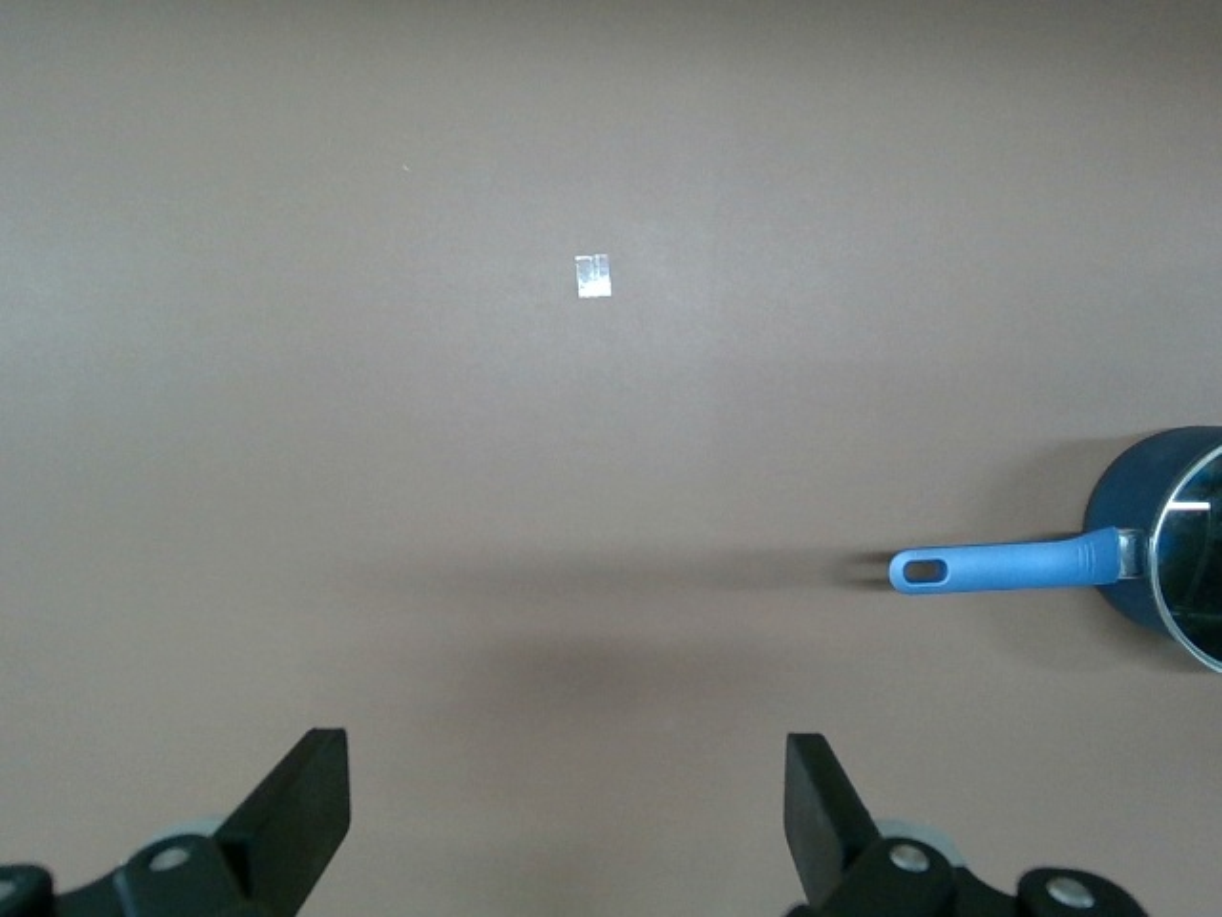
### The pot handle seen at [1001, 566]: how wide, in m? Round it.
0.03 m

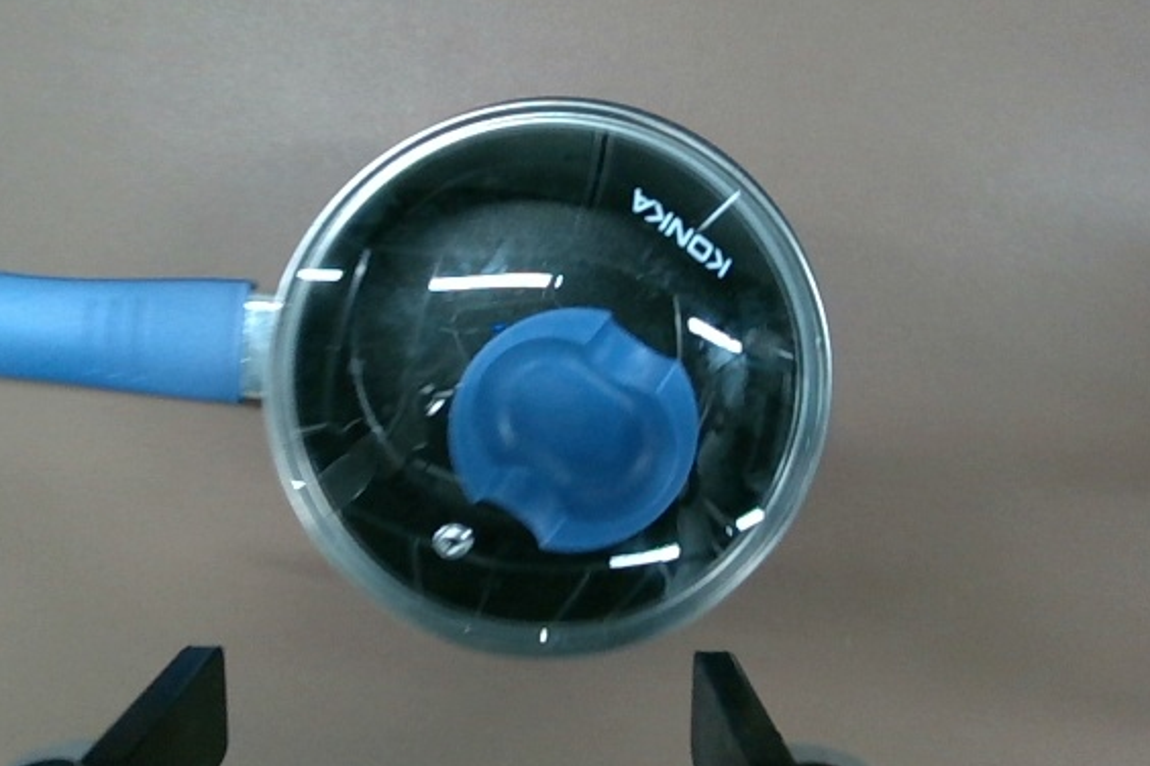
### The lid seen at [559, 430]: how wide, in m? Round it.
0.17 m

